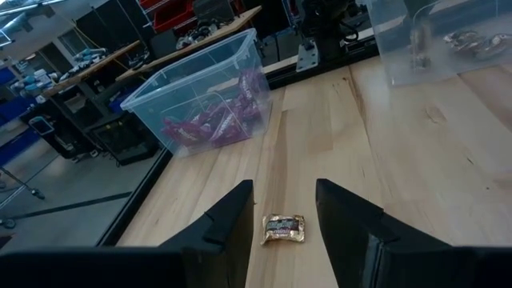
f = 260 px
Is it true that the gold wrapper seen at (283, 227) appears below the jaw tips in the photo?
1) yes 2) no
1
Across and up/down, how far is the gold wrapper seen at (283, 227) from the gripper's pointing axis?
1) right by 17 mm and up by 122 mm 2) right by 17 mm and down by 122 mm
2
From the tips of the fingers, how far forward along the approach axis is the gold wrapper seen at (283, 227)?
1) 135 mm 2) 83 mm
1
